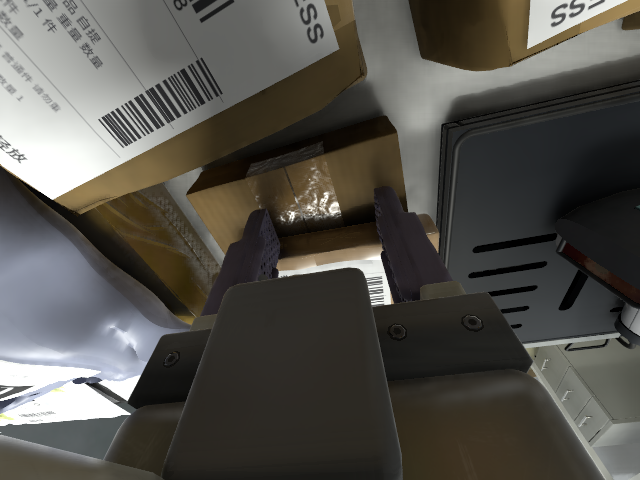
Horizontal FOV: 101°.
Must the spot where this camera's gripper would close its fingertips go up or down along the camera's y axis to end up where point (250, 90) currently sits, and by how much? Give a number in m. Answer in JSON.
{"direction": "up", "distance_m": 0.029}

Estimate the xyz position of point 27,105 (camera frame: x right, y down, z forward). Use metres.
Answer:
(-0.085, -0.039, 0.077)

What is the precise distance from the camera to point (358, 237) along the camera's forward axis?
162 millimetres

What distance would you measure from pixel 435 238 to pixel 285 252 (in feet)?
0.293

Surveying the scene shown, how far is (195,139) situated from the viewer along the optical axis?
84mm

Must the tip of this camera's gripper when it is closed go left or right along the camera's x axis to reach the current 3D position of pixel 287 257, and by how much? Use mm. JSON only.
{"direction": "left", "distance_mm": 22}

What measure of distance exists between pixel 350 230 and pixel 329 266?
0.026m

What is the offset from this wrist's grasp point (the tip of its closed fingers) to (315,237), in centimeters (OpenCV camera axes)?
(-0.5, 1.1, 1.2)

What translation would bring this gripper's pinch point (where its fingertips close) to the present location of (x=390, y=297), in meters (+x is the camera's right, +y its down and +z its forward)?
(0.045, 0.052, 0.022)

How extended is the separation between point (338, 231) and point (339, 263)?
0.068ft

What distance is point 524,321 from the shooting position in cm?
26.5

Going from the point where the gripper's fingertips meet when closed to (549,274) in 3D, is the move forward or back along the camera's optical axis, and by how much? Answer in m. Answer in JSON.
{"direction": "forward", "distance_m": 0.067}

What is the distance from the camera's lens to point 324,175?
0.504 feet

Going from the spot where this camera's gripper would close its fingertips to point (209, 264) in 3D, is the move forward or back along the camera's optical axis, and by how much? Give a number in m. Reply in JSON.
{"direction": "forward", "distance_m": 0.069}

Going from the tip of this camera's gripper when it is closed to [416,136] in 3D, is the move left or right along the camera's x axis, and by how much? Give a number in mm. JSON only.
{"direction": "right", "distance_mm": 61}

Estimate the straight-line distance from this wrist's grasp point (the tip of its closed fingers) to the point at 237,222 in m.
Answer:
0.058

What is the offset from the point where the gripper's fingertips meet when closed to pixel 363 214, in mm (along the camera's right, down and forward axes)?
(26, -3, 12)

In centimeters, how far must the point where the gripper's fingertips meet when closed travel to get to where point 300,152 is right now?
4.2

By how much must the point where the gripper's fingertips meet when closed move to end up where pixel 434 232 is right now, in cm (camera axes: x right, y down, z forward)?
(6.3, 0.9, -0.6)

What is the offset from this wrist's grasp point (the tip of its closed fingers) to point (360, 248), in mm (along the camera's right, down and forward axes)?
(22, 18, -1)
